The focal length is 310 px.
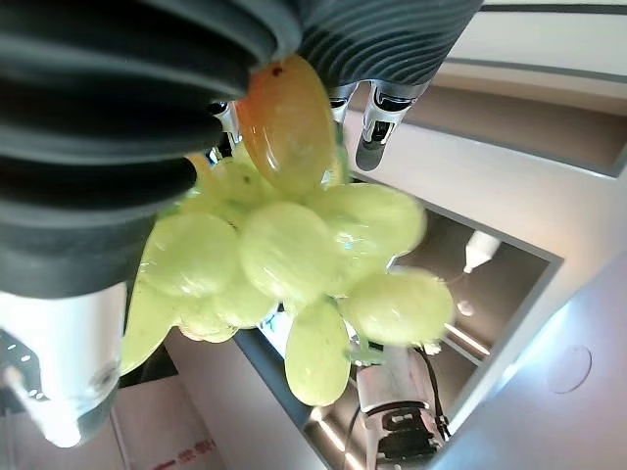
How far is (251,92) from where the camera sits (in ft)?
0.29

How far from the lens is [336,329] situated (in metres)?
0.13

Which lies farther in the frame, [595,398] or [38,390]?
[595,398]

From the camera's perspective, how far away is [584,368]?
0.15 meters

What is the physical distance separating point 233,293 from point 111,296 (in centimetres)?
4.3

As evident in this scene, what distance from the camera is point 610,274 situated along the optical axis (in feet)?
0.52

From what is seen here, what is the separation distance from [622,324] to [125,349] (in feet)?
0.71

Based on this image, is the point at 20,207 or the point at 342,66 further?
the point at 342,66

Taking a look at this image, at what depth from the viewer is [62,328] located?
0.06 m

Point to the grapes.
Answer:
(284, 255)

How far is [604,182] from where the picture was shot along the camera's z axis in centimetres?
90.7

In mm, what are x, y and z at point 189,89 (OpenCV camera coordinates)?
(-19, -28, 55)

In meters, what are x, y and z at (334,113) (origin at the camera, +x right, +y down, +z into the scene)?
(0.012, -0.048, 0.108)

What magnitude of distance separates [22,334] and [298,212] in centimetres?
6.7

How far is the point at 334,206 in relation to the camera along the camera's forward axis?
0.347 ft

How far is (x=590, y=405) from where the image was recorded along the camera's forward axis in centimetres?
13.8

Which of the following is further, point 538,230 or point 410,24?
point 538,230

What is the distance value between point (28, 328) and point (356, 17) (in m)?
0.09
